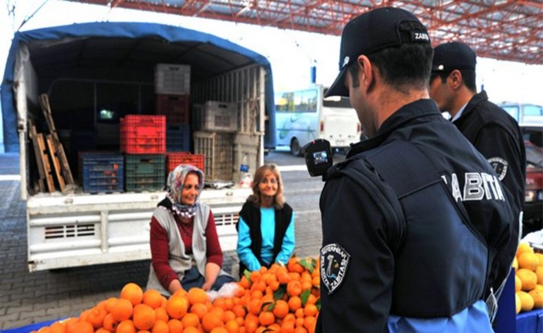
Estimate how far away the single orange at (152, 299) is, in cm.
246.7
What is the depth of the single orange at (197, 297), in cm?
261.1
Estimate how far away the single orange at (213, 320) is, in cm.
241.4
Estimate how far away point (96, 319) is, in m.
2.359
